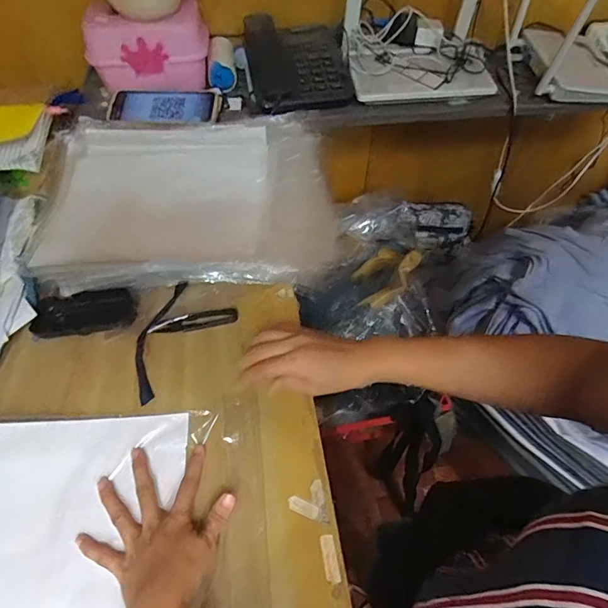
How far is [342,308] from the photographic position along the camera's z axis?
92.3 centimetres

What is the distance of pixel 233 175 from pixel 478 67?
454mm

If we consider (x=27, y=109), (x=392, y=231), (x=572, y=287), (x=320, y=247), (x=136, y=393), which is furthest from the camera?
(x=392, y=231)

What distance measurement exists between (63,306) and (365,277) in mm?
550

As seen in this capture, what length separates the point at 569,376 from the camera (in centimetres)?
33.7

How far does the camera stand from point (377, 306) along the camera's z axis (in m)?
0.81

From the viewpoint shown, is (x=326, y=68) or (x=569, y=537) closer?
(x=569, y=537)

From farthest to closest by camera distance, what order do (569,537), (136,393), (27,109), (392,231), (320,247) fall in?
1. (392,231)
2. (27,109)
3. (320,247)
4. (136,393)
5. (569,537)

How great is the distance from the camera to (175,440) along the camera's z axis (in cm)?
43.5

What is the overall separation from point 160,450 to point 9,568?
0.485ft

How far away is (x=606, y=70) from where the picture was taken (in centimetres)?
72.6

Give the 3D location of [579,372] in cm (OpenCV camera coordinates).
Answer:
(21.3, 5.3, 33.4)

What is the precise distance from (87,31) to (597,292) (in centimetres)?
85.4

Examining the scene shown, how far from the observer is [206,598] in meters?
0.35

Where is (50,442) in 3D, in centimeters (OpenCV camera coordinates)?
(-25.0, 13.6, 42.5)

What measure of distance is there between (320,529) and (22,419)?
1.028ft

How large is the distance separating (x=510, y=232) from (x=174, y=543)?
67.9 cm

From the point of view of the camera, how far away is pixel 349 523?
3.759 ft

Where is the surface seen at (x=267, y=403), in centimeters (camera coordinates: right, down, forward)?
(-3.8, 10.4, 45.2)

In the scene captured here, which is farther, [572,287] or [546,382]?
[572,287]

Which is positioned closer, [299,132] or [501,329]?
[299,132]

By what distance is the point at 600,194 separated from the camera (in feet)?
3.62

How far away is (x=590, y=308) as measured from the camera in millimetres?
660
